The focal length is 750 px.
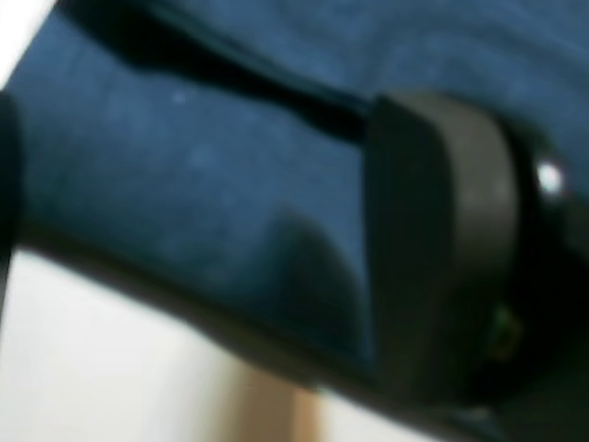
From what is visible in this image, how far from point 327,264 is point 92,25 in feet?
0.207

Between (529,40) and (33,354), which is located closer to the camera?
(33,354)

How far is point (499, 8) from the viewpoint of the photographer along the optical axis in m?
0.168

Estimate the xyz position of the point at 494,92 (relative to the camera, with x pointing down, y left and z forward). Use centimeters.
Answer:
(-2.7, -4.2, 16.4)

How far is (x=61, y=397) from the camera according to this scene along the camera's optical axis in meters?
0.123

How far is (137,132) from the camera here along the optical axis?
0.134 metres

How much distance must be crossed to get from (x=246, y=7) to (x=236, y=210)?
3.8 centimetres

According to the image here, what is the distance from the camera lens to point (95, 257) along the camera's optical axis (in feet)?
0.429

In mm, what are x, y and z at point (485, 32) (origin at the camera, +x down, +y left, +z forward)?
(-41, -40, 164)

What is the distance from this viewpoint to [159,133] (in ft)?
0.445

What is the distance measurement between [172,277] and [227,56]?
43 mm

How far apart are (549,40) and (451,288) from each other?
4.35 inches

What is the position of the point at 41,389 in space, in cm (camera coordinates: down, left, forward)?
(2.8, 4.3, 12.2)

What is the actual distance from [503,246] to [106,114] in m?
0.079

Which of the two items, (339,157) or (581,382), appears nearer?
(581,382)

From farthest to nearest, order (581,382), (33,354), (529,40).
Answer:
(529,40) → (33,354) → (581,382)

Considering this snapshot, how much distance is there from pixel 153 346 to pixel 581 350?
7.5 centimetres

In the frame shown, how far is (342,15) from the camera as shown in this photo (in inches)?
5.80

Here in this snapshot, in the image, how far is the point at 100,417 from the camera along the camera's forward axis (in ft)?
0.409

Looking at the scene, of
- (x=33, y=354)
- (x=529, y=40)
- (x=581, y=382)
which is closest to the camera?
(x=581, y=382)

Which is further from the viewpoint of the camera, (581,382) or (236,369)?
(236,369)

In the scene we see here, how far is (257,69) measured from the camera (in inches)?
5.57

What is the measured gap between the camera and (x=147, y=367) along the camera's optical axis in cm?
13.0
